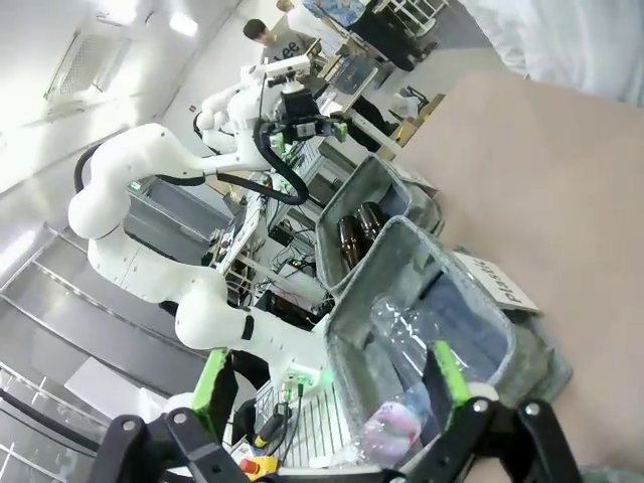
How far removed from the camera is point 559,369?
28.2cm

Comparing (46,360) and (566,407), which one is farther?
(46,360)

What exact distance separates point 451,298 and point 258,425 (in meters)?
0.833

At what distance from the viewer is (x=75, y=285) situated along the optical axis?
9.943 ft

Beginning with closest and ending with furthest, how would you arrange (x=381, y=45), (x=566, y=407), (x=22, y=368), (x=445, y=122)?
(x=566, y=407), (x=445, y=122), (x=22, y=368), (x=381, y=45)

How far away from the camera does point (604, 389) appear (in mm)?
235

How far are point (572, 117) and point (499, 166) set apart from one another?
14.9cm

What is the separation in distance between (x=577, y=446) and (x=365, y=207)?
2.015ft

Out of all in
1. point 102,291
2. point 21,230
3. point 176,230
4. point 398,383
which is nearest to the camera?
point 398,383

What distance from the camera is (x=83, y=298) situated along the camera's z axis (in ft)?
9.852

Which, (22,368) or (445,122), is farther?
(22,368)

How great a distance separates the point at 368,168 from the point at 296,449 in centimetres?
70.2

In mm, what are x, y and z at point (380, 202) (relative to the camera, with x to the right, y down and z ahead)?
(133, -104, 800)

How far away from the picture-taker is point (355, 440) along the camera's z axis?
327 millimetres

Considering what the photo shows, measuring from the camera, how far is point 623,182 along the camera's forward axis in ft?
1.008

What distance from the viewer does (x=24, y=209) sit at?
2505mm

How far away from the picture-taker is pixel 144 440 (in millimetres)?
93

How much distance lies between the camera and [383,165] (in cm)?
71.8

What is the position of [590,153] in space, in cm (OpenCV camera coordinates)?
(35.3, -12.6, 36.8)

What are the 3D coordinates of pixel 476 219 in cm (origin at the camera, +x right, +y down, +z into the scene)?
(23.7, -4.5, 51.6)

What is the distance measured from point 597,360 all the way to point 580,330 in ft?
0.134

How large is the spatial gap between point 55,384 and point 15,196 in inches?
64.23

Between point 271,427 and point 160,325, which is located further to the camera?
point 160,325
